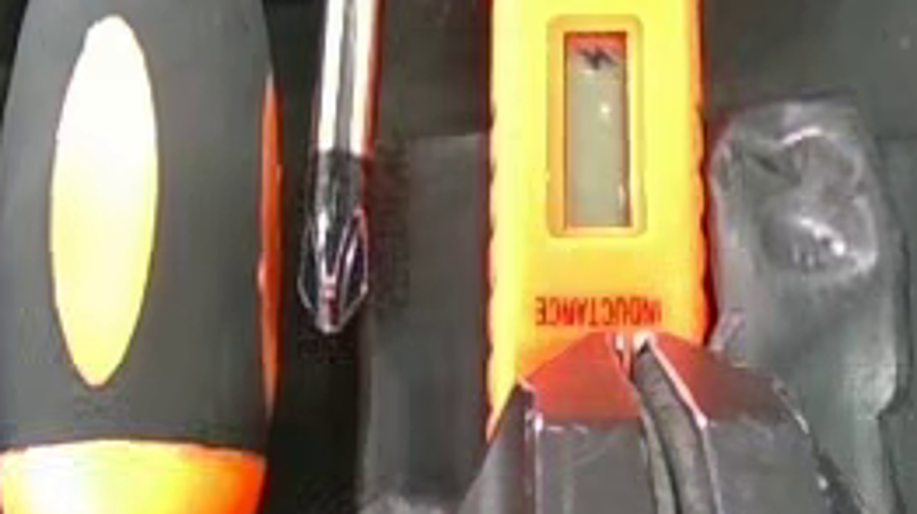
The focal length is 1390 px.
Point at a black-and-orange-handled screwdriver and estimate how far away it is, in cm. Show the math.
Pixel: (134, 222)
Endpoints: (22, 25), (264, 31)
Span in the image = √((264 - 22)² + (31 - 25)²) = 242 px
Real span ≈ 2.0 cm
Distance from the camera = focal length × real span / span in the image = 1390 × 2.0 / 242 = 11.5 cm
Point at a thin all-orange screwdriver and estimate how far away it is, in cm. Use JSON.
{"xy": [593, 64], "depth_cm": 11.2}
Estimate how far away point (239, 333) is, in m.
0.112
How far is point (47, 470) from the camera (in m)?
0.107
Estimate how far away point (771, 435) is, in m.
0.074
